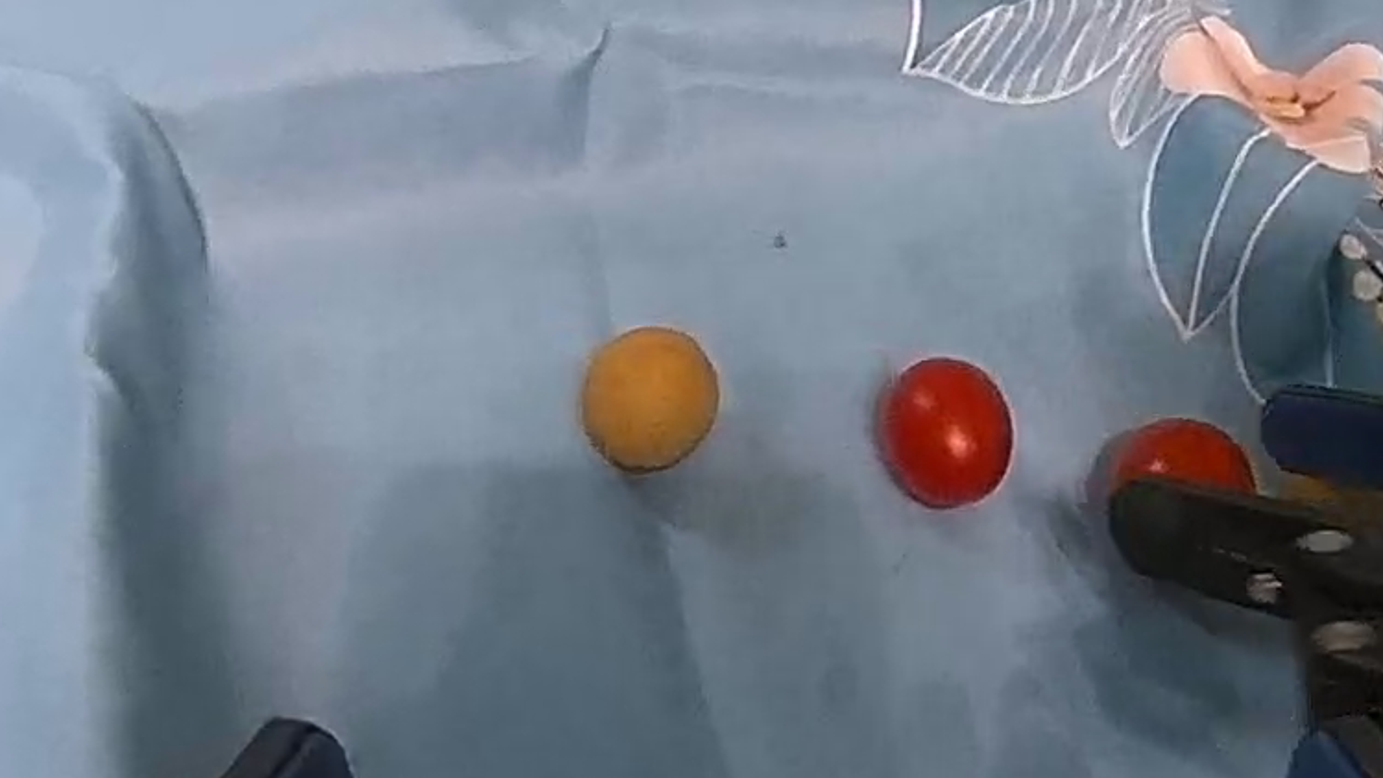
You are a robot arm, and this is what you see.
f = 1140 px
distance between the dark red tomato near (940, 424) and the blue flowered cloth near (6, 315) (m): 0.18
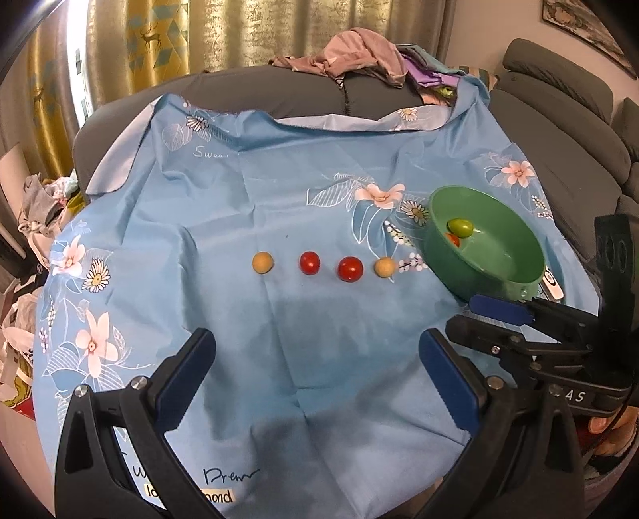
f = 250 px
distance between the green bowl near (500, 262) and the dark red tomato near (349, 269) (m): 0.27
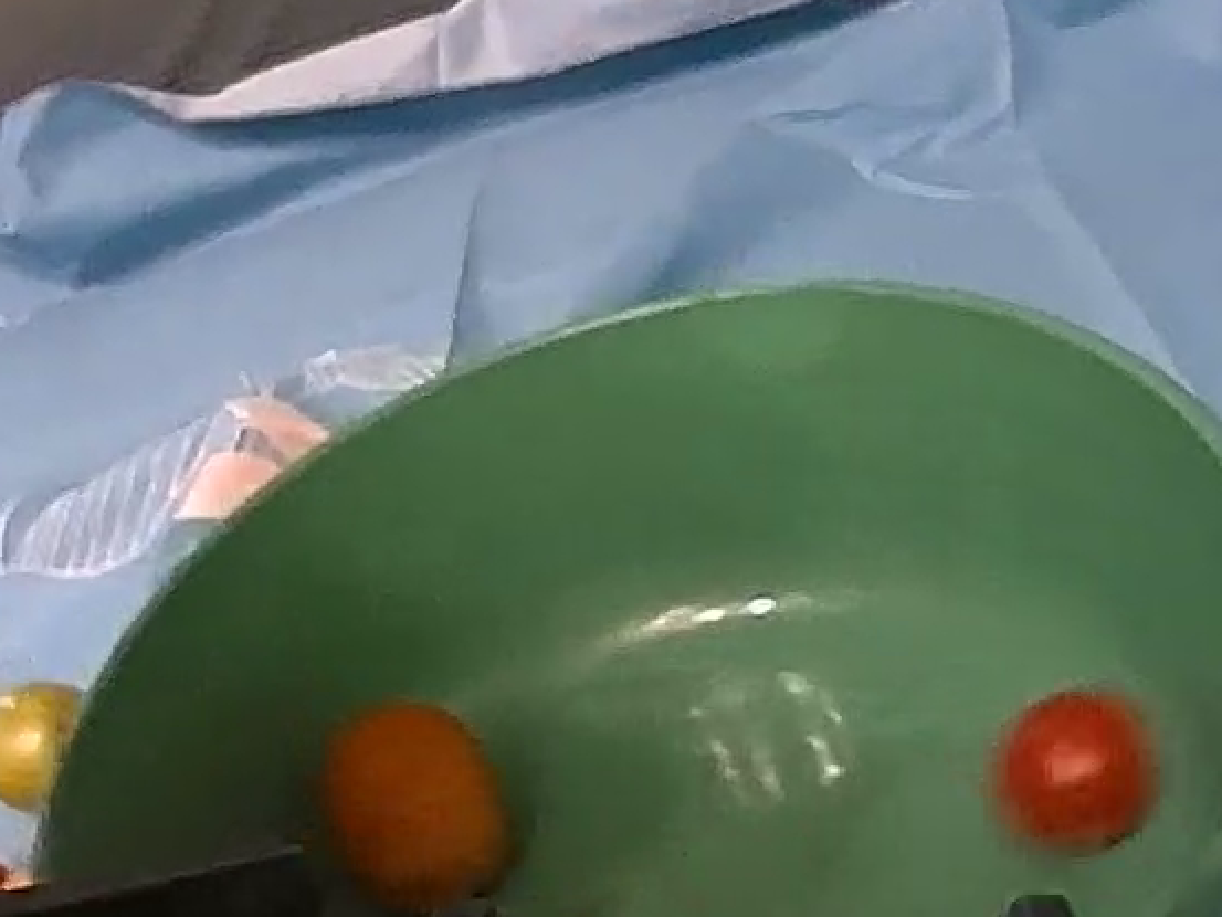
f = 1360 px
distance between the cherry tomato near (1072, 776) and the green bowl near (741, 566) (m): 0.10
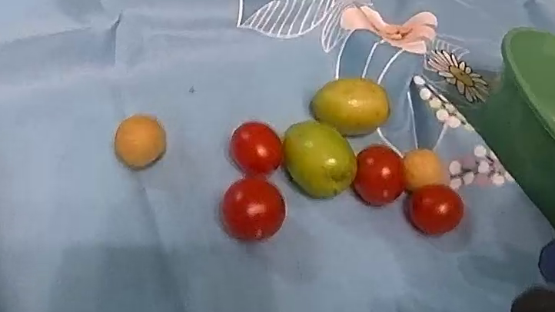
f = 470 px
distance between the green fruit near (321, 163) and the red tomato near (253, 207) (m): 0.05
